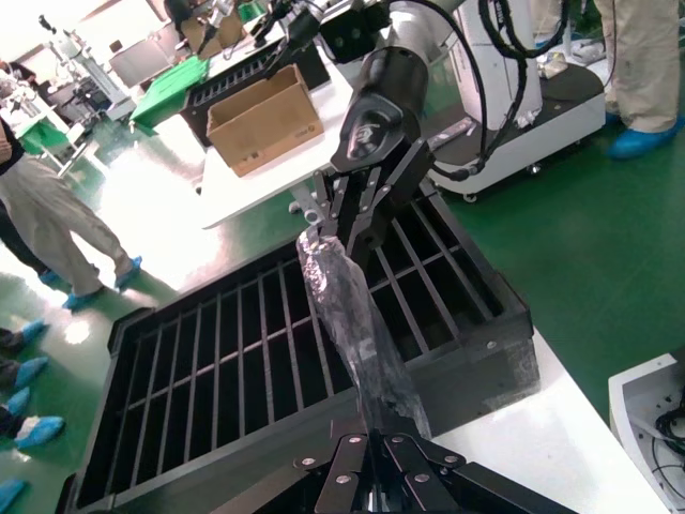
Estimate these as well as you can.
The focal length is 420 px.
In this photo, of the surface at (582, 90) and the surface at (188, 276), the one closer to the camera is the surface at (582, 90).
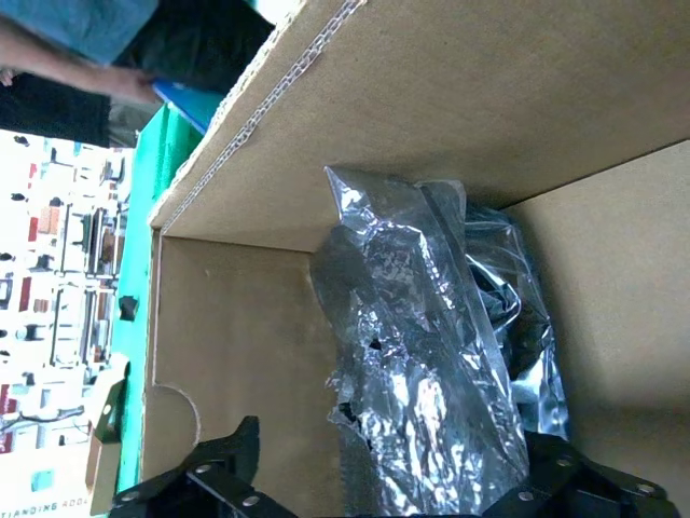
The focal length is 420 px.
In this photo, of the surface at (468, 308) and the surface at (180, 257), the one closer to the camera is the surface at (468, 308).
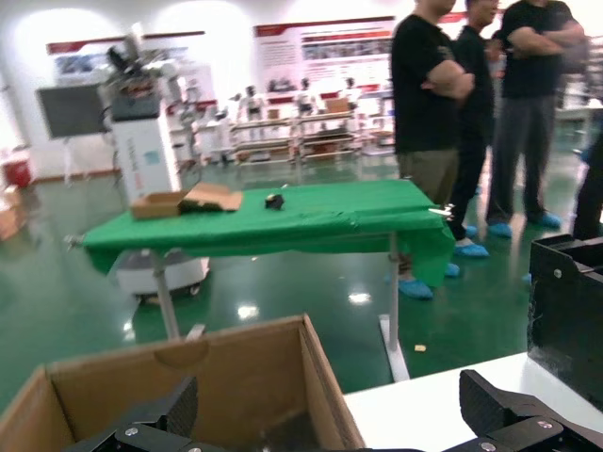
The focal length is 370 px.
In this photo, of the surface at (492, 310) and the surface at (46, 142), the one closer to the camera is the surface at (492, 310).
